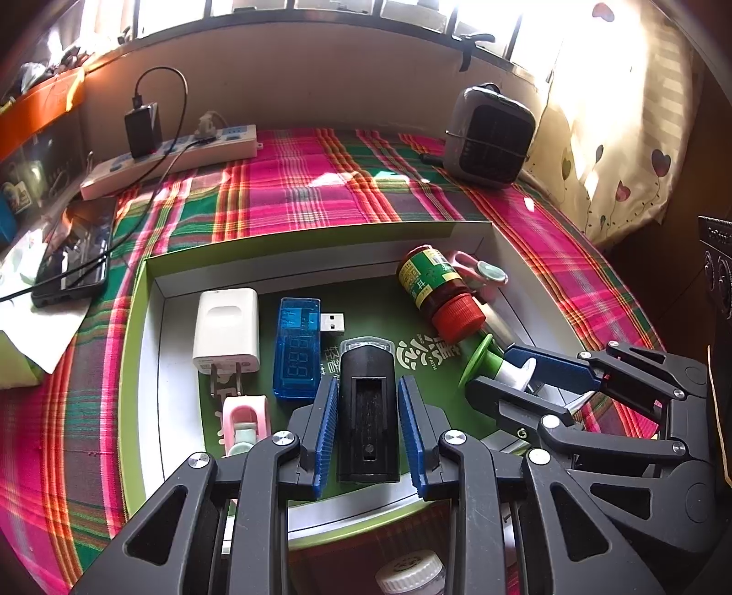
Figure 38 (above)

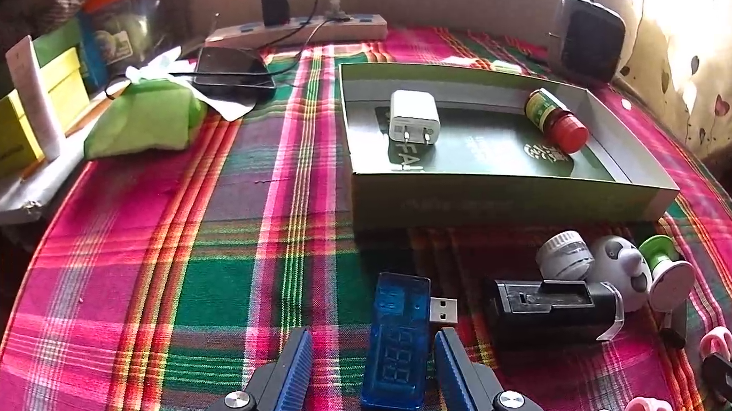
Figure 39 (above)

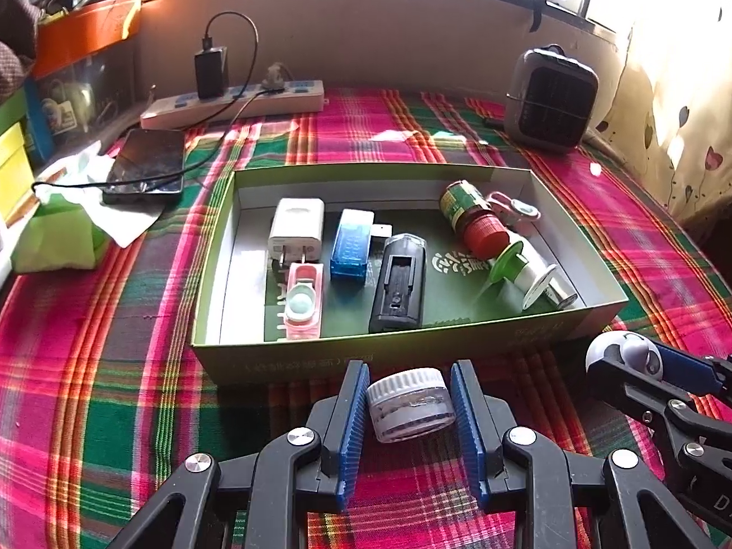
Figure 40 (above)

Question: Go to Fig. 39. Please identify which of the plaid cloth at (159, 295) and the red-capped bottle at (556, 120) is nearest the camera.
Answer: Looking at the plaid cloth at (159, 295) and the red-capped bottle at (556, 120), what sits nearer the lens is the plaid cloth.

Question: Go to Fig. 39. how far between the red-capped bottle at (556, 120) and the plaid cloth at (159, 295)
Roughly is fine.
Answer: The Euclidean distance from the red-capped bottle at (556, 120) to the plaid cloth at (159, 295) measures 29 centimetres.

